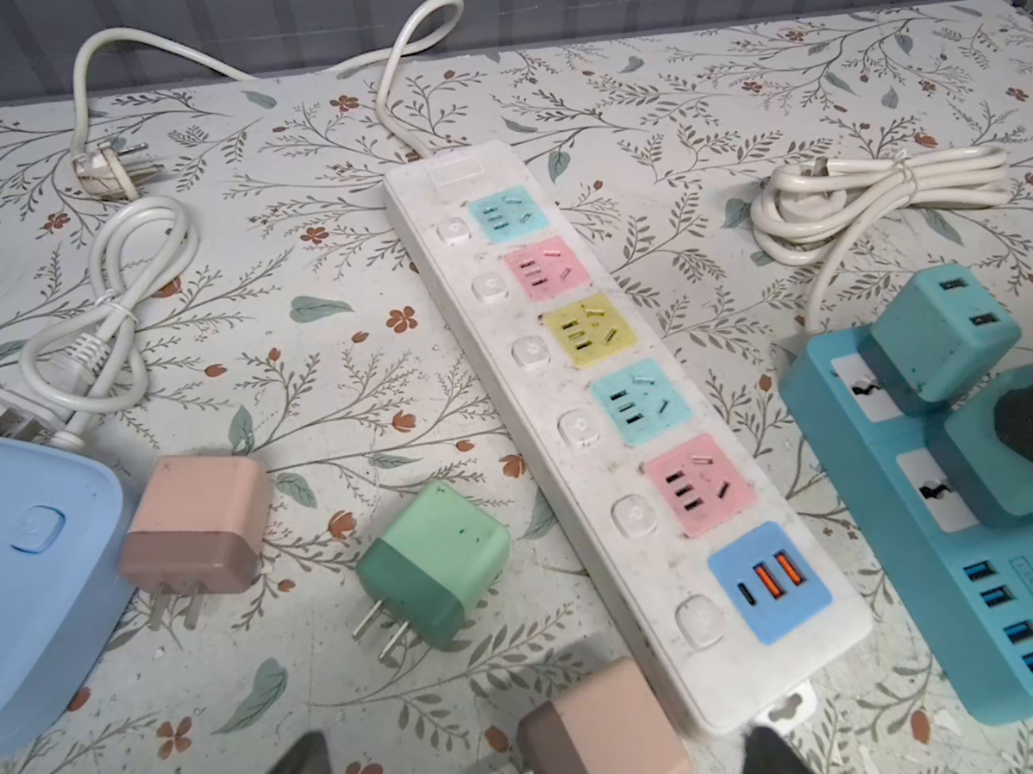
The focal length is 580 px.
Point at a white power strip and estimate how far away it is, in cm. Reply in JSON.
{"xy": [738, 608], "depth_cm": 20.6}
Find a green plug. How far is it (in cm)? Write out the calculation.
Pixel: (428, 569)
Edges: (374, 542), (464, 608)
Apparent size = sqrt((464 - 374)^2 + (608 - 542)^2) = 112 px
Actual size ≈ 4.1 cm
Distance = focal length * actual size / apparent size = 580 * 4.1 / 112 = 21.2 cm
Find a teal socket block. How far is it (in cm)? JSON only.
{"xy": [945, 332], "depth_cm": 22.4}
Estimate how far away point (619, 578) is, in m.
0.211
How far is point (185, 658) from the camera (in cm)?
21.7
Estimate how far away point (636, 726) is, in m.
0.189
